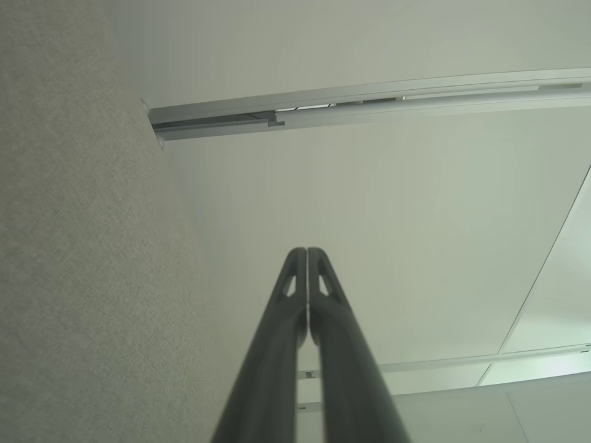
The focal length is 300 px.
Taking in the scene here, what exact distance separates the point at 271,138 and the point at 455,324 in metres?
0.827

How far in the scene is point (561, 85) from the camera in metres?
0.529

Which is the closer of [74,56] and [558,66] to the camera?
[74,56]

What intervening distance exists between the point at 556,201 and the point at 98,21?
0.893 meters

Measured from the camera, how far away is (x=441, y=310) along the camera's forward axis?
2.995 ft

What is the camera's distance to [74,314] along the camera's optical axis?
18.5 centimetres

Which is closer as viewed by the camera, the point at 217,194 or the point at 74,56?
the point at 74,56

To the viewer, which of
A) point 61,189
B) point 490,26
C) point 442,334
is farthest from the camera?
point 442,334

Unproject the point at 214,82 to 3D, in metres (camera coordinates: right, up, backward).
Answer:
(-0.148, 0.254, -0.556)

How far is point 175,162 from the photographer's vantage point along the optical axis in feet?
2.097

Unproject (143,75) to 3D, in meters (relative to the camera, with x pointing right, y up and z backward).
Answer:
(-0.274, 0.264, -0.550)

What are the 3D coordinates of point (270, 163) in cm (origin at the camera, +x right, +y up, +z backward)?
(-5.1, 12.0, -63.3)

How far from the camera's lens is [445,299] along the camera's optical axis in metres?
0.879

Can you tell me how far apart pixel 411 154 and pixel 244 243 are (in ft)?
1.428

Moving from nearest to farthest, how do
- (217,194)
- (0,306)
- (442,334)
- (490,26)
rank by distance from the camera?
(0,306) < (490,26) < (217,194) < (442,334)

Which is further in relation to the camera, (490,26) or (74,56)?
(490,26)

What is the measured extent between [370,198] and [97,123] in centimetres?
55.4

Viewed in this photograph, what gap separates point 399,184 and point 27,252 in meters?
0.625

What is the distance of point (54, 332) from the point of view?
0.170m

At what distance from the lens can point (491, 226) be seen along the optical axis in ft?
2.343

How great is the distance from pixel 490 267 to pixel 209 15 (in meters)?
0.866

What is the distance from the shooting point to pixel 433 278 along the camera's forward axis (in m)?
0.827

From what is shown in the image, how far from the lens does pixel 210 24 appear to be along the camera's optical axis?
0.499 meters
